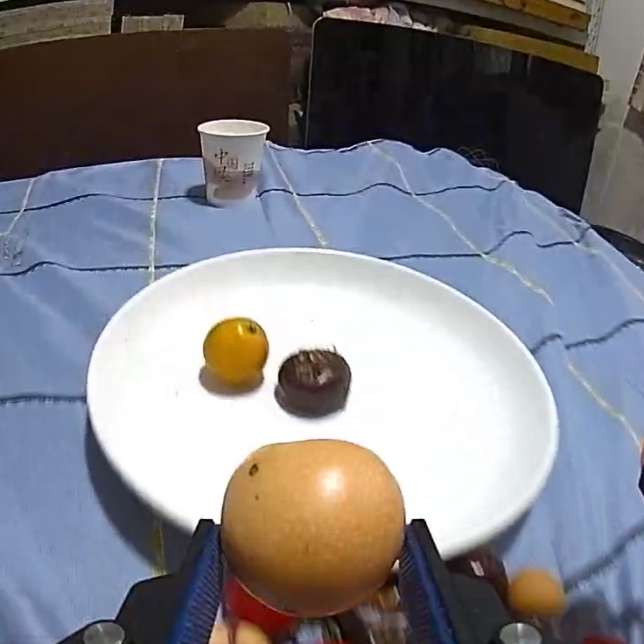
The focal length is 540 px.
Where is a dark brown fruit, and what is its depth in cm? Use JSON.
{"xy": [312, 381], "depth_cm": 28.8}
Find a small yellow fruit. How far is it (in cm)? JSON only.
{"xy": [234, 348], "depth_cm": 28.7}
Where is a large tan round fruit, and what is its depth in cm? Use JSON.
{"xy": [312, 526], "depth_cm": 10.0}
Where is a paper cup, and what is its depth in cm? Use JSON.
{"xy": [232, 161], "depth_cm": 49.6}
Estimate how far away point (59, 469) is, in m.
0.259
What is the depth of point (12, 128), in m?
1.050
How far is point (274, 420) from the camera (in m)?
0.291
